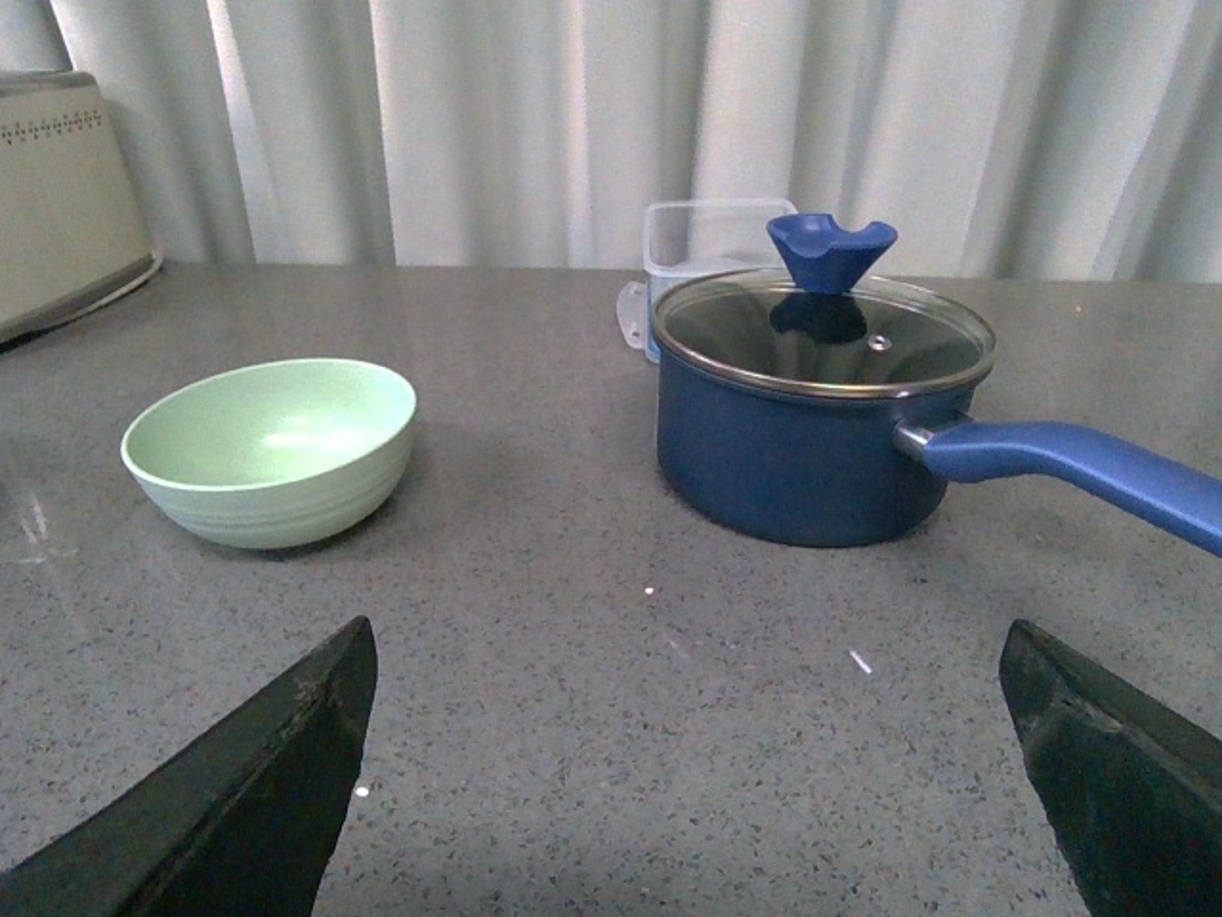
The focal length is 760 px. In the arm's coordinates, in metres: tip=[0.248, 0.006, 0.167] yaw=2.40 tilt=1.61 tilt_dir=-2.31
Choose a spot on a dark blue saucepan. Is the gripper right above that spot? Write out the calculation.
Dark blue saucepan: pixel (816, 425)
Where the gripper would land: below the picture
Gap right in the picture ≈ 0.078 m
Gap up in the picture ≈ 0.224 m
Picture right, in the arm's axes = (cos(yaw), sin(yaw)) = (cos(2.40), sin(2.40)) = (-0.737, 0.675)
Picture up, in the arm's axes = (-sin(yaw), cos(yaw)) = (-0.675, -0.737)
Move = gap right * picture right + gap up * picture up = 0.078 * (-0.737, 0.675) + 0.224 * (-0.675, -0.737) = (-0.209, -0.112) m
Target = tip + move = (0.248, 0.006) + (-0.209, -0.112) = (0.039, -0.106) m
Length of the move = sqrt((-0.209)^2 + (-0.112)^2) = 0.237 m
Lined up (within 0.02 m)? 0.237 >= 0.02, so no
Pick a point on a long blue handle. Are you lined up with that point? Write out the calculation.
Long blue handle: pixel (1156, 488)
Where the gripper would land: below the picture
Gap right in the picture ≈ 0.169 m
Gap up in the picture ≈ 0.140 m
Picture right, in the arm's axes = (cos(yaw), sin(yaw)) = (cos(2.40), sin(2.40)) = (-0.737, 0.675)
Picture up, in the arm's axes = (-sin(yaw), cos(yaw)) = (-0.675, -0.737)
Move = gap right * picture right + gap up * picture up = 0.169 * (-0.737, 0.675) + 0.140 * (-0.675, -0.737) = (-0.219, 0.011) m
Target = tip + move = (0.248, 0.006) + (-0.219, 0.011) = (0.029, 0.017) m
Length of the move = sqrt((-0.219)^2 + 0.011^2) = 0.219 m
Lined up (within 0.02 m)? 0.219 >= 0.02, so no
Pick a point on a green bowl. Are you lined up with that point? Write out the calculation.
Green bowl: pixel (270, 453)
Where the gripper would land: below the picture
Gap right in the picture ≈ -0.204 m
Gap up in the picture ≈ 0.298 m
Picture right, in the arm's axes = (cos(yaw), sin(yaw)) = (cos(2.40), sin(2.40)) = (-0.737, 0.675)
Picture up, in the arm's axes = (-sin(yaw), cos(yaw)) = (-0.675, -0.737)
Move = gap right * picture right + gap up * picture up = -0.204 * (-0.737, 0.675) + 0.298 * (-0.675, -0.737) = (-0.051, -0.357) m
Target = tip + move = (0.248, 0.006) + (-0.051, -0.357) = (0.197, -0.351) m
Length of the move = sqrt((-0.051)^2 + (-0.357)^2) = 0.361 m
Lined up (within 0.02 m)? 0.361 >= 0.02, so no
